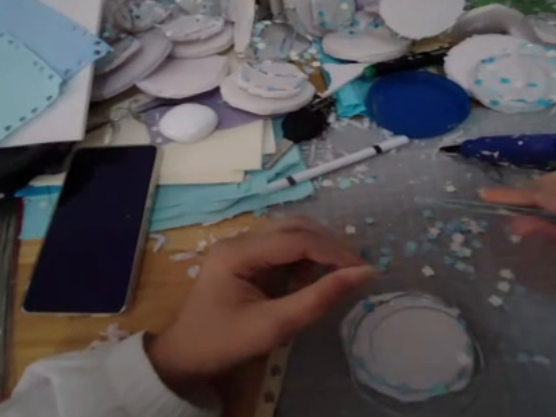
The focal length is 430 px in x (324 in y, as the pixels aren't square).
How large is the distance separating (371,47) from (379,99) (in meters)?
0.069

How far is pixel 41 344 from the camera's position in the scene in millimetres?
314

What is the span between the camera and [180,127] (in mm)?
349

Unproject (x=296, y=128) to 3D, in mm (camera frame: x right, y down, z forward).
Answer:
(15, -88, 349)

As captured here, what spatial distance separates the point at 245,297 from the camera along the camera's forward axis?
23.2 cm

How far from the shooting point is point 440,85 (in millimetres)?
349

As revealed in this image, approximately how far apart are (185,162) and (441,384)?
248 mm

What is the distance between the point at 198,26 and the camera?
14.54 inches

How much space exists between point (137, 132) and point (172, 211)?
0.337 ft

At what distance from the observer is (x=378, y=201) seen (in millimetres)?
319

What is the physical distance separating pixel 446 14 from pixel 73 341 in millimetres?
422

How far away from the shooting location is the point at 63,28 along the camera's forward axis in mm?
339

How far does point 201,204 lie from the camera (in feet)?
1.106

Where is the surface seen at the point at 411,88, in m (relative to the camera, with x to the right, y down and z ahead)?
(0.116, -0.136, 0.352)

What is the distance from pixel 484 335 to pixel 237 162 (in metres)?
0.215

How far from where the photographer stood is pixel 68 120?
32.4 centimetres

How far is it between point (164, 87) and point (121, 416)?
279mm

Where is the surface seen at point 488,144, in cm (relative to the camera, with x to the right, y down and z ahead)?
(14.0, -5.6, 28.1)
